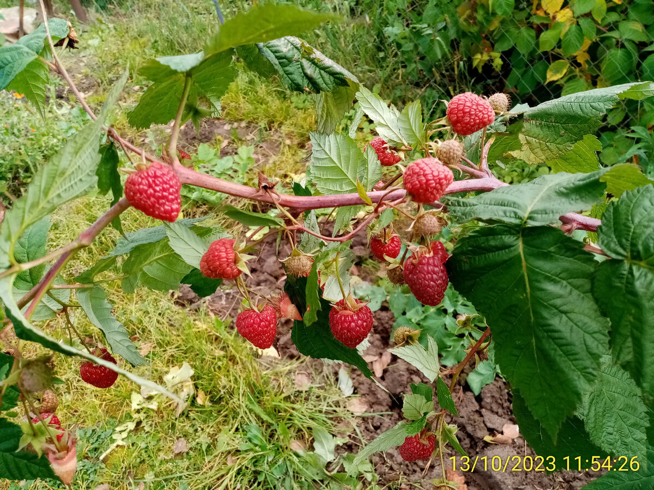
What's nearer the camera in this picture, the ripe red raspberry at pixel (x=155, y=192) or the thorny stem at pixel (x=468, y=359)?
the ripe red raspberry

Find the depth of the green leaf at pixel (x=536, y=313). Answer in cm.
19.7 cm

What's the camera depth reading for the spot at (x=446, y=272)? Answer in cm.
21.9 cm

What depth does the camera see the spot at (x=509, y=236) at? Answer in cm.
20.5 cm

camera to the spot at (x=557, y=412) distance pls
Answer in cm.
19.4 cm

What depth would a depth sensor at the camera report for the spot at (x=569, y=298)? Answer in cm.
19.4 cm

